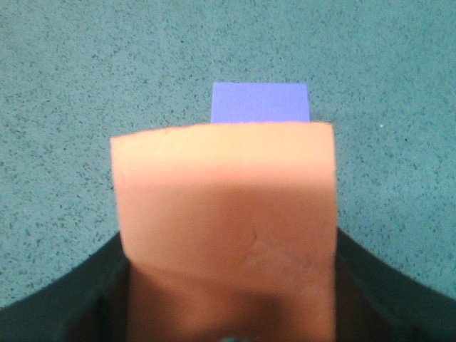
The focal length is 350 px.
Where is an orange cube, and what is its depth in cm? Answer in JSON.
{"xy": [224, 227], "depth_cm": 8.5}
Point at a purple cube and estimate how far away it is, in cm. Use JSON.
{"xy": [261, 102], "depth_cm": 21.9}
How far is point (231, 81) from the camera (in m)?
0.305
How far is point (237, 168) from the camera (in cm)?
8.4
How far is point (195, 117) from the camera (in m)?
0.288
